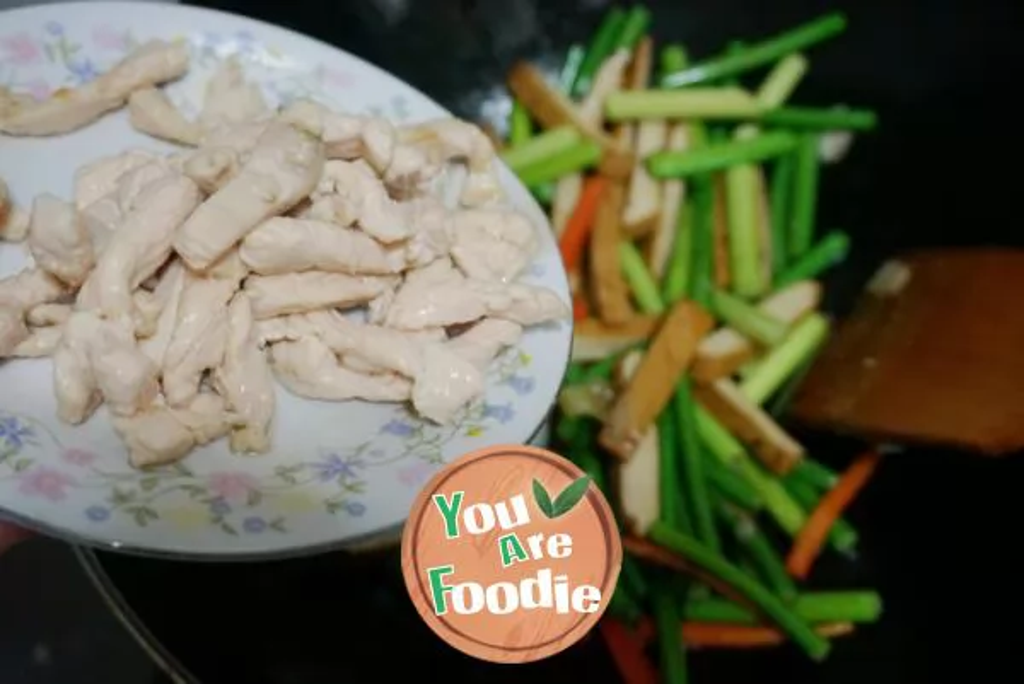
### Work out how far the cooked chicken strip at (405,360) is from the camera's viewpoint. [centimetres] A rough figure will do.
38 centimetres

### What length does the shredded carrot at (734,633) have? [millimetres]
65 millimetres

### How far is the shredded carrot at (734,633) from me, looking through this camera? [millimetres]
478 millimetres

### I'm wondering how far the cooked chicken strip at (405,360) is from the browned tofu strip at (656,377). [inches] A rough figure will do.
5 inches

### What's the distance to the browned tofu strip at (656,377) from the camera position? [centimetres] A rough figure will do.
49 centimetres

